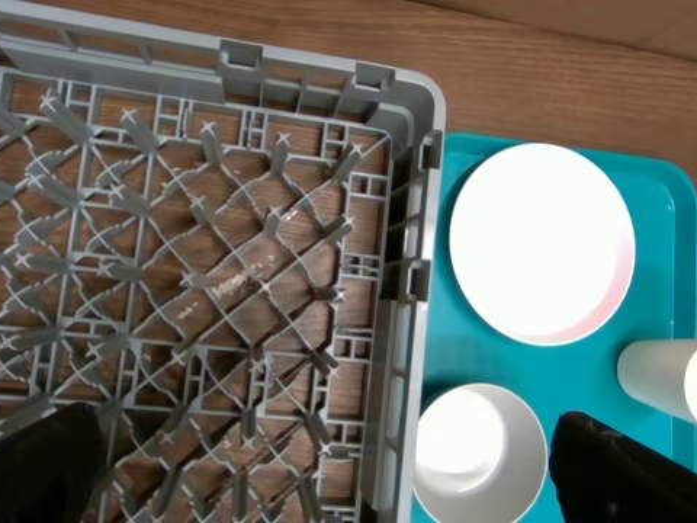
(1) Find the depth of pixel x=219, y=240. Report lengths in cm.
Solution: The camera is 39.5 centimeters from pixel x=219, y=240.
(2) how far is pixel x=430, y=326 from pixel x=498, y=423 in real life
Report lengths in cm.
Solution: ~10.4 centimeters
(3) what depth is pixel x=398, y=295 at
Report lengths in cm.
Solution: About 35.8 centimeters.
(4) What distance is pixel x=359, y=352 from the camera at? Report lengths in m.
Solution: It's about 0.405 meters away.
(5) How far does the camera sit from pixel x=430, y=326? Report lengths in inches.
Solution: I'd estimate 17.1 inches.
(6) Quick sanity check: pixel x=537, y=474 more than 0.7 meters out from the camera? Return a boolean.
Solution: False
